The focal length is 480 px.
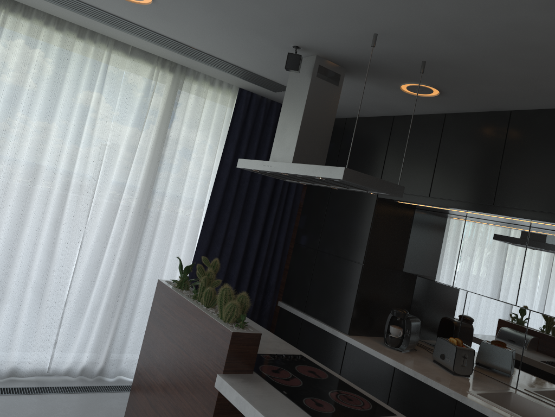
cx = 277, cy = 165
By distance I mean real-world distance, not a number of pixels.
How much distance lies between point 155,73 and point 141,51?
194mm

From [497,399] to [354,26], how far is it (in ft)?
8.30

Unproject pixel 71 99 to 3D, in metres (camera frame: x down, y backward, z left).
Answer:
(-0.49, -3.50, 1.50)

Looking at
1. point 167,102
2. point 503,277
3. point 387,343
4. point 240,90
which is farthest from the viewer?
point 240,90

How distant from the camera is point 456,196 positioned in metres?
3.26

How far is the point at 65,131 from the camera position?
348 centimetres

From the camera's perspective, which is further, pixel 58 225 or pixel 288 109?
pixel 58 225

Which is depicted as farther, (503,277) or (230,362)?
(503,277)

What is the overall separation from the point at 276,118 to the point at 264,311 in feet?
5.95

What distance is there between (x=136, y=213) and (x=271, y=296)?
5.00 feet

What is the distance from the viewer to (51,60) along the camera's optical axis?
346 centimetres

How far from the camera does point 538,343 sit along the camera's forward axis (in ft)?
10.7

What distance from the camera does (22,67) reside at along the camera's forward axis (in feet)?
10.8

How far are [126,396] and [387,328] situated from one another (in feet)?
6.68

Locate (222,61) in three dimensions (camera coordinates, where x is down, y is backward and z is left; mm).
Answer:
(-758, -3474, 399)

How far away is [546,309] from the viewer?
3083 millimetres

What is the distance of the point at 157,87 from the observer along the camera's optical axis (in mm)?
3889

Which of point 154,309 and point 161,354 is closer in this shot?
point 161,354

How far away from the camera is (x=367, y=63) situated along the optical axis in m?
2.84

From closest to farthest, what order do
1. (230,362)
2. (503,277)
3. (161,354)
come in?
(230,362), (161,354), (503,277)

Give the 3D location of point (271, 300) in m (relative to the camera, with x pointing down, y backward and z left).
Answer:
(1.27, -4.51, 0.05)

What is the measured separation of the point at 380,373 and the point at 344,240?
1.07 meters

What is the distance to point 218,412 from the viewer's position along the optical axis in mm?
2316
